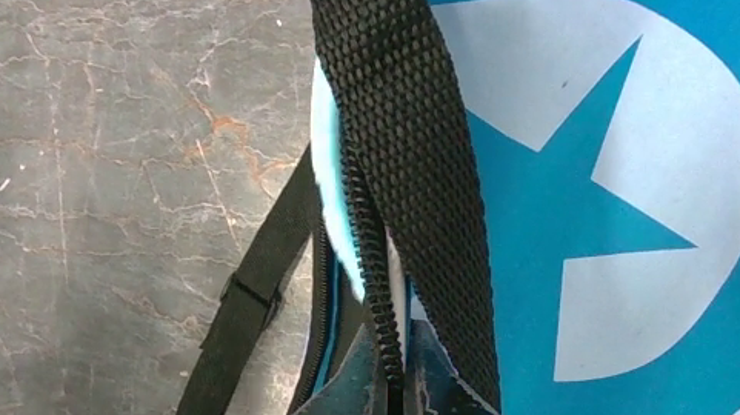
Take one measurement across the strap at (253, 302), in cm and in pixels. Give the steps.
Actual size ≈ 2.4 cm
Endpoints: (225, 288), (276, 314)
Size in the image = √((276 - 225)² + (314 - 288)²) = 57 px
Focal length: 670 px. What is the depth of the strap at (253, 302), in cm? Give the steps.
Depth = focal length × actual size / size in the image = 670 × 2.4 / 57 = 28.2 cm
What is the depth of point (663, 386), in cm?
20.5
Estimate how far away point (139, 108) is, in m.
0.28
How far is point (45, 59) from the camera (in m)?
0.29
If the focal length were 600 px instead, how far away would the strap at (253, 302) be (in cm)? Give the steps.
Depth = focal length × actual size / size in the image = 600 × 2.4 / 57 = 25.3 cm
